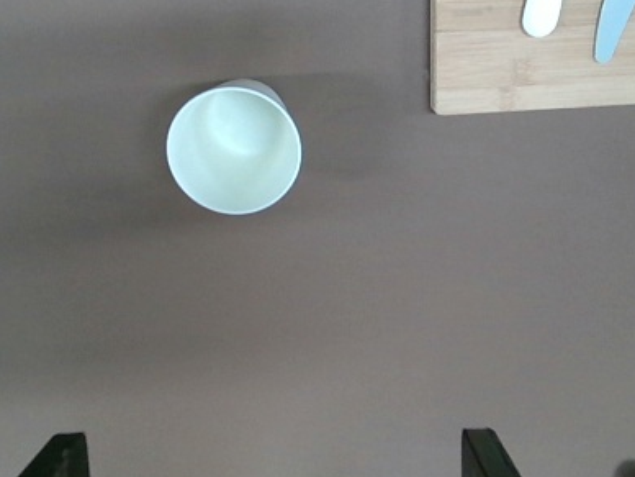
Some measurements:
1. How far does the cup sit from the gripper fingertips? [mm]
295 mm.
